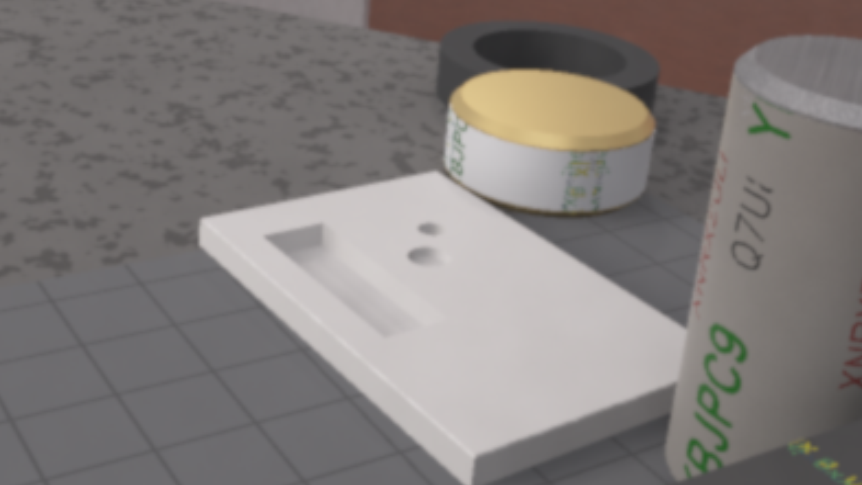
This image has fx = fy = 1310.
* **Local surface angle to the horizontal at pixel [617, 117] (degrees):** 0°
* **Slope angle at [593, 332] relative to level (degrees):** 0°
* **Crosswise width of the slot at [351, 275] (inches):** 1 in
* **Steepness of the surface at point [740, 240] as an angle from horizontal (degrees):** 90°
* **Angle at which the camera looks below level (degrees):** 26°
